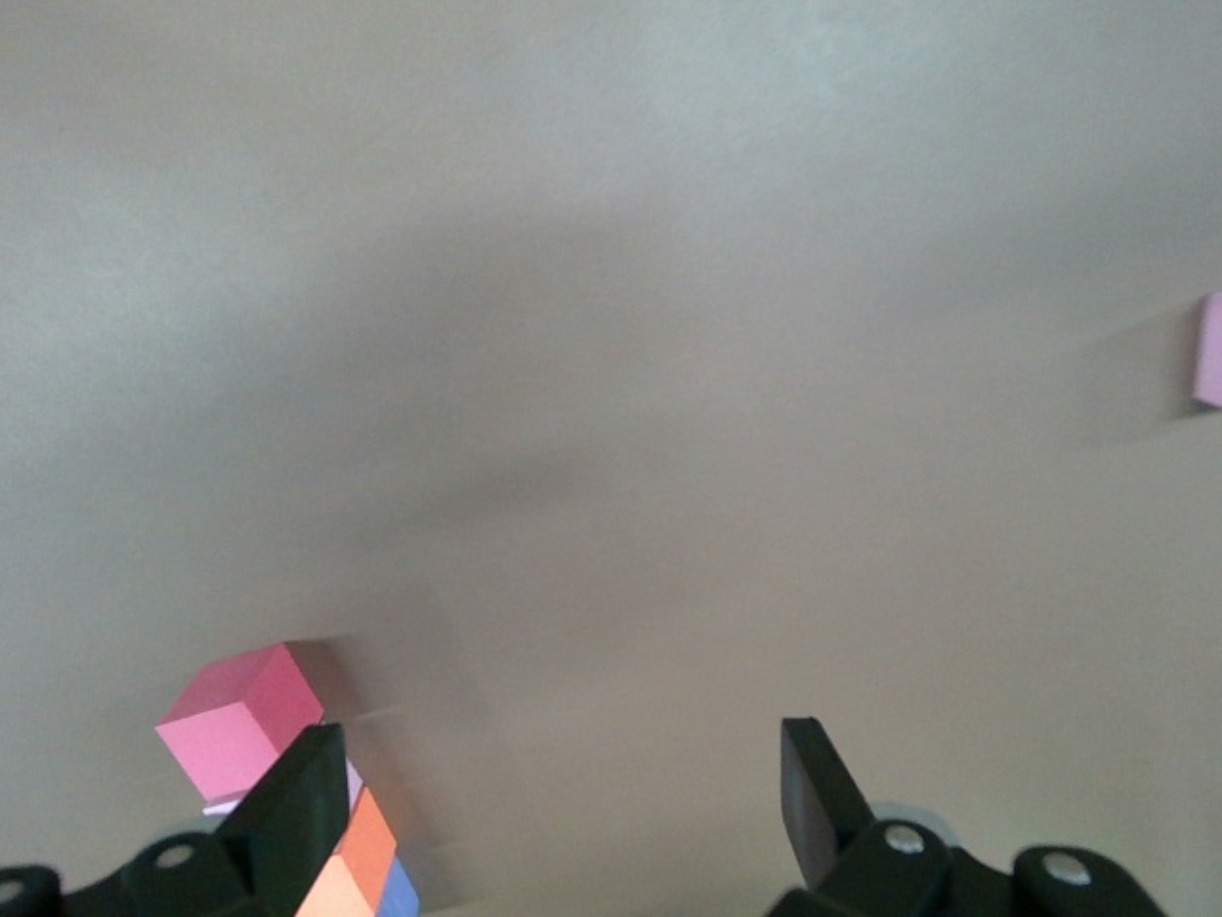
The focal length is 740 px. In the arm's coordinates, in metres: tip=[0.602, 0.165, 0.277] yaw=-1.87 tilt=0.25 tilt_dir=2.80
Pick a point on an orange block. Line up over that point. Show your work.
Orange block: at (350, 883)
Spot straight below the gripper: (595, 391)
Gap right in the image: about -0.164 m
Gap up in the image: about -0.308 m
Image right, in the arm's axes = (cos(yaw), sin(yaw)) = (cos(-1.87), sin(-1.87)) = (-0.295, -0.956)
Image up, in the arm's axes = (-sin(yaw), cos(yaw)) = (0.956, -0.295)
Move = gap right * image right + gap up * image up = -0.164 * (-0.295, -0.956) + (-0.308) * (0.956, -0.295) = (-0.246, 0.248) m
New position = tip + move = (0.602, 0.165) + (-0.246, 0.248) = (0.356, 0.413) m
Length of the move = sqrt((-0.246)^2 + 0.248^2) = 0.349 m
Lined up already (within 0.02 m)? 0.349 >= 0.02, so no
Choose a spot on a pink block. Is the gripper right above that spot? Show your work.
Pink block: at (243, 707)
Spot straight below the gripper: (595, 391)
Gap right in the image: about -0.206 m
Gap up in the image: about -0.169 m
Image right, in the arm's axes = (cos(yaw), sin(yaw)) = (cos(-1.87), sin(-1.87)) = (-0.295, -0.956)
Image up, in the arm's axes = (-sin(yaw), cos(yaw)) = (0.956, -0.295)
Move = gap right * image right + gap up * image up = -0.206 * (-0.295, -0.956) + (-0.169) * (0.956, -0.295) = (-0.101, 0.247) m
New position = tip + move = (0.602, 0.165) + (-0.101, 0.247) = (0.501, 0.412) m
Length of the move = sqrt((-0.101)^2 + 0.247^2) = 0.267 m
Lined up (within 0.02 m)? 0.267 >= 0.02, so no
